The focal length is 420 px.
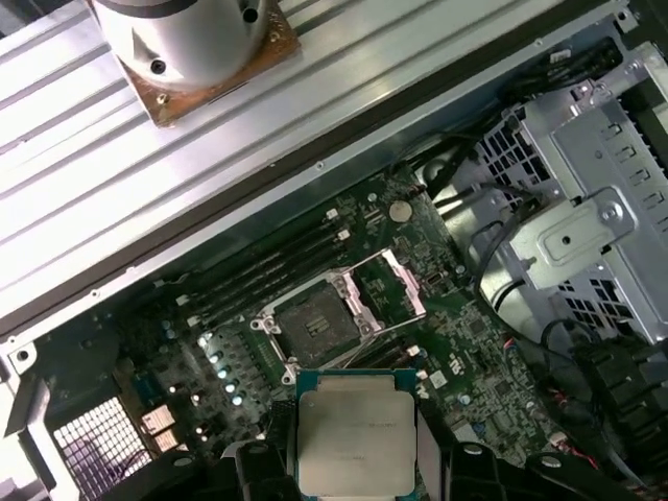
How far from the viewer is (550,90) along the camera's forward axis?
287mm

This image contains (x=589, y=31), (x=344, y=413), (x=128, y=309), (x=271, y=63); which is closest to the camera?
(x=344, y=413)

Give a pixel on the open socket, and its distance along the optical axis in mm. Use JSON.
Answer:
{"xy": [319, 325], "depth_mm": 365}

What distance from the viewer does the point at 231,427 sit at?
362 millimetres

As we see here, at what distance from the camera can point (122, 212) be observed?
39.2 cm

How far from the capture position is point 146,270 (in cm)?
21.9

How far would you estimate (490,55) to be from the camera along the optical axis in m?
0.223

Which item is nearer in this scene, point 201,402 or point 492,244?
point 492,244

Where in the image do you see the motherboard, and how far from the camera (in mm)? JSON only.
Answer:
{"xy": [459, 386], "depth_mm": 365}

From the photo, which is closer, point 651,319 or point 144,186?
point 651,319

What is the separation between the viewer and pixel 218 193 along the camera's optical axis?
220mm

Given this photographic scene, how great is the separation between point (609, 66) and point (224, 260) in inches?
12.46

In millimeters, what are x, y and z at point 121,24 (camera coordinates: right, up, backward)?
(-163, 178, -317)

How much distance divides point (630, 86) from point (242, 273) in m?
0.314

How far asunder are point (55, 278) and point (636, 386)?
1.618 feet

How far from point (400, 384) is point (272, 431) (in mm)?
57

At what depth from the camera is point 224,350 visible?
1.196ft

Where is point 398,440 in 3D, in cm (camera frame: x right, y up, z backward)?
(2.4, -6.8, -15.0)

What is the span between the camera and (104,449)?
28.5cm
